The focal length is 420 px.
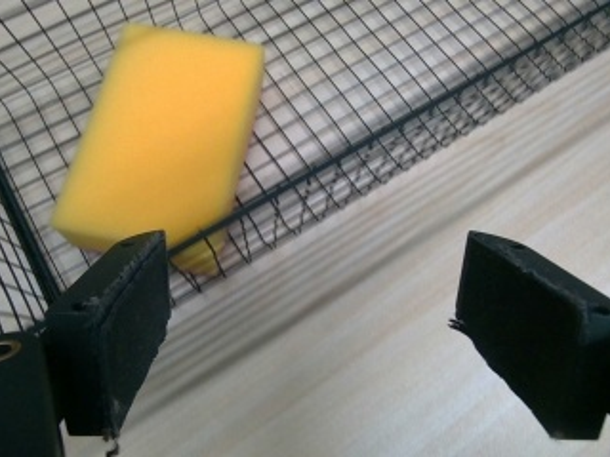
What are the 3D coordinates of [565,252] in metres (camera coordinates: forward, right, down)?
(0.212, 0.128, 0.012)

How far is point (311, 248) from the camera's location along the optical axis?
20.3 centimetres

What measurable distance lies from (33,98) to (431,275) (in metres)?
0.228

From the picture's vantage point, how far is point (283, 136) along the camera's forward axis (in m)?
0.218

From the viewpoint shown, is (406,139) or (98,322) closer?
(98,322)

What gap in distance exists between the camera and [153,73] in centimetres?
18.7

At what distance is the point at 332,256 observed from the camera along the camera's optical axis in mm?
203

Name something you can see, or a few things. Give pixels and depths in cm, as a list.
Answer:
- sponge [161, 143]: 17.7 cm

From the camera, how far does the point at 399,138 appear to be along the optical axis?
222mm

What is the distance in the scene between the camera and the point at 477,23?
248mm

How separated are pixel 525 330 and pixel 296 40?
0.207 metres

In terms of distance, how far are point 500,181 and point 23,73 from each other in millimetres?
264

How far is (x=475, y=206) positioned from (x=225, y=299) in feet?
0.438

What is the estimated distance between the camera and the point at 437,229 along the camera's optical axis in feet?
0.690

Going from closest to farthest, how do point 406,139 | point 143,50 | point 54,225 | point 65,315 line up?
1. point 65,315
2. point 54,225
3. point 143,50
4. point 406,139

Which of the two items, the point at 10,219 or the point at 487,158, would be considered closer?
the point at 10,219

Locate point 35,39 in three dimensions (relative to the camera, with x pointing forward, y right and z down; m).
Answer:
(0.225, -0.154, -0.109)

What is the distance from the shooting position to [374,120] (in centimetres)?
22.4
